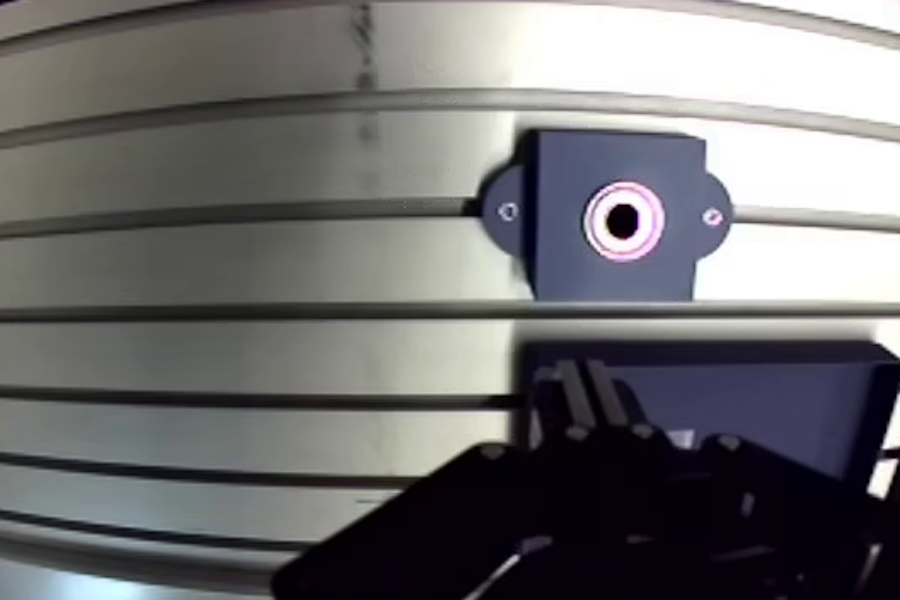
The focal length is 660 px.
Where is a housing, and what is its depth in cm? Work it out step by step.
Position in the image: (571, 166)
Edge pixels: (603, 130), (603, 300)
Size in pixels = 300 - 130 = 170 px
True size ≈ 7.5 cm
Distance = focal length × true size / size in pixels = 660 × 7.5 / 170 = 29.1 cm
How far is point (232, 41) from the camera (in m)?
0.27
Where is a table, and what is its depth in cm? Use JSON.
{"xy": [171, 174], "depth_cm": 28.7}
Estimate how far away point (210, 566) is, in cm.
37.5
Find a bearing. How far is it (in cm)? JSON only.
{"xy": [597, 220], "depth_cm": 27.3}
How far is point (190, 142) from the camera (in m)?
0.28
